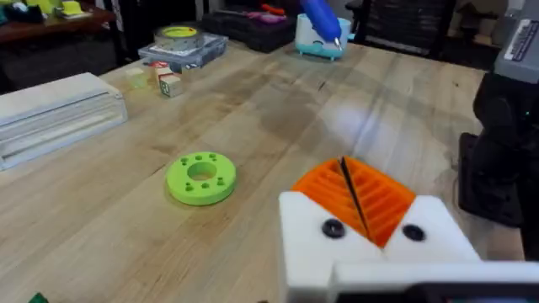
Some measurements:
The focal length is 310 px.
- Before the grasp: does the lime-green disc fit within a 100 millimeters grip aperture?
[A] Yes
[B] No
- [A]
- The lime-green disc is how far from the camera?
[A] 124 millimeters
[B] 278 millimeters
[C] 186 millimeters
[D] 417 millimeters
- [D]
